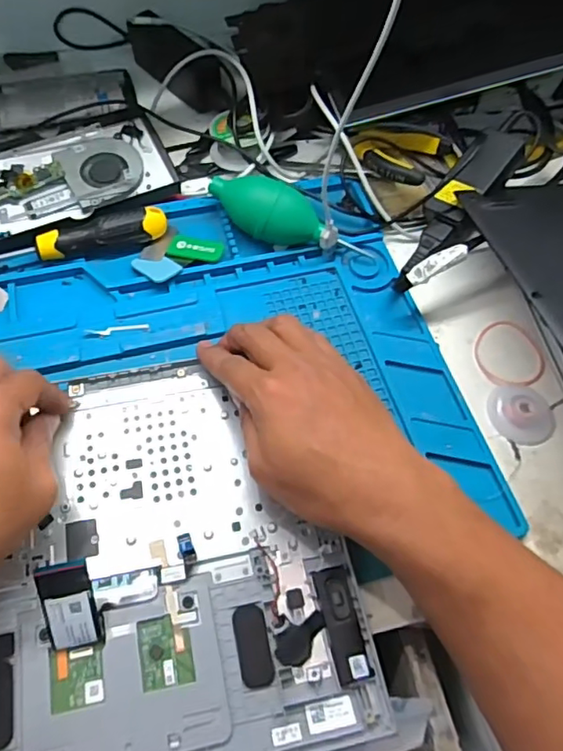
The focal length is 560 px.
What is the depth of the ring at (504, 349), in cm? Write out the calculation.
Endpoints: (473, 355), (543, 356)
Real size ≈ 5.4 cm
Apparent size = √((543 − 473)² + (356 − 355)²) = 70 px
Depth = focal length × real size / apparent size = 560 × 5.4 / 70 = 43.2 cm
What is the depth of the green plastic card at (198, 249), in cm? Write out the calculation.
Endpoints: (168, 245), (224, 256)
Real size ≈ 4.7 cm
Apparent size = √((224 − 168)² + (256 − 245)²) = 57 px
Depth = focal length × real size / apparent size = 560 × 4.7 / 57 = 46.2 cm
